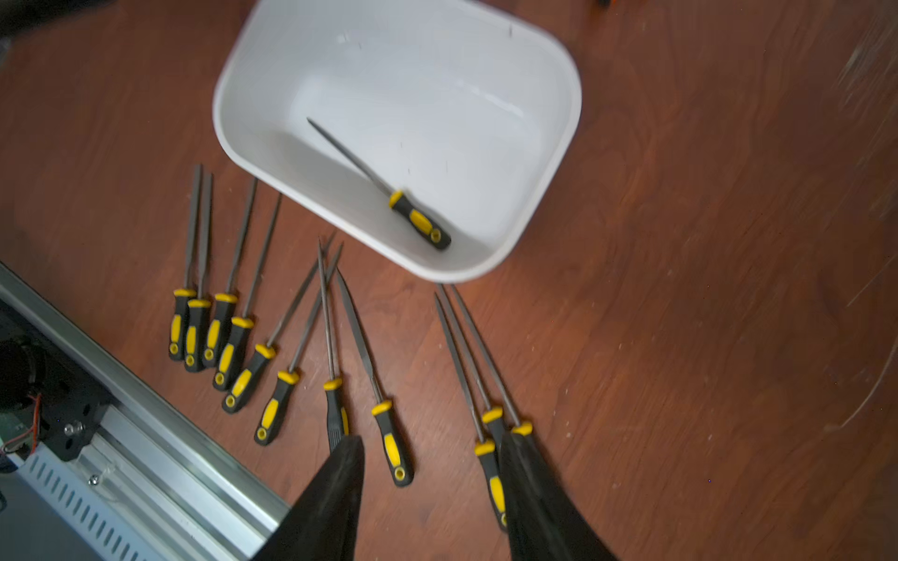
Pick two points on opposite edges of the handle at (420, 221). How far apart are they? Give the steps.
True size ≈ 6.0 cm
Endpoints: (392, 195), (448, 246)
Apparent size = √((448 − 392)² + (246 − 195)²) = 76 px
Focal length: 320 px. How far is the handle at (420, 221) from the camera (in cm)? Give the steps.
Depth = focal length × true size / apparent size = 320 × 6.0 / 76 = 25.3 cm
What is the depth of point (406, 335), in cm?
26.5
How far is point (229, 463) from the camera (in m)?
0.284
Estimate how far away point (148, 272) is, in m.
0.305
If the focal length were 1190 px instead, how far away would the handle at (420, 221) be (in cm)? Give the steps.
Depth = focal length × true size / apparent size = 1190 × 6.0 / 76 = 93.9 cm
